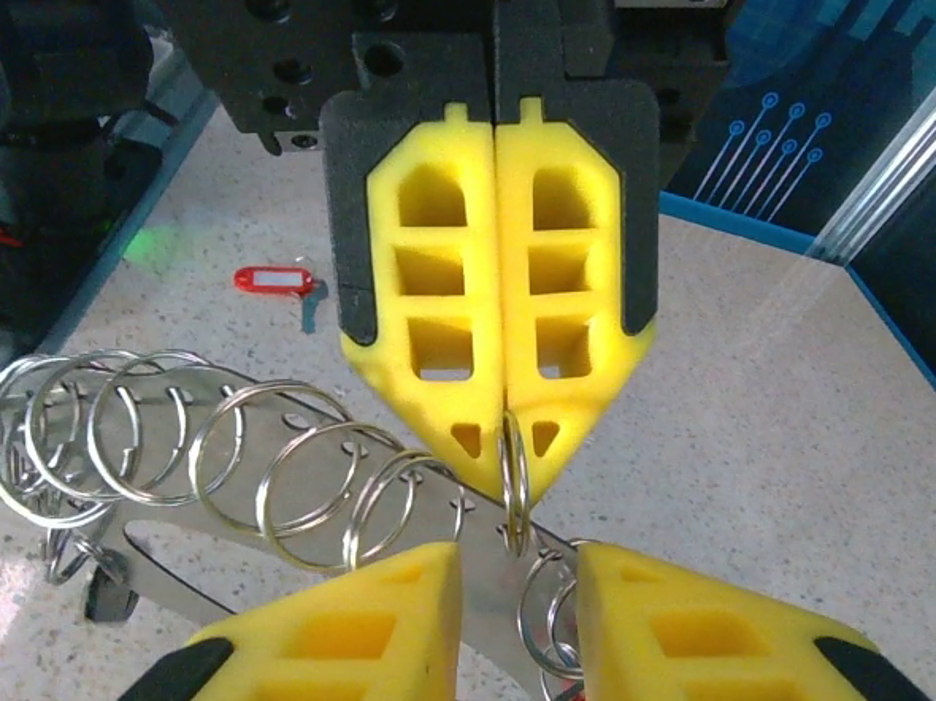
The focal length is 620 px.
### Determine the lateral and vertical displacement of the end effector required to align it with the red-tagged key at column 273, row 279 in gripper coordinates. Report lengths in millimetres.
To line the gripper up with the red-tagged key at column 273, row 279 in its own frame, it should move 155 millimetres left and 68 millimetres down.

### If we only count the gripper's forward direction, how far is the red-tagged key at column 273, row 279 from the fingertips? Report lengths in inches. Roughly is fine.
The gripper's remaining advance to be level with the red-tagged key at column 273, row 279 is 12 inches.

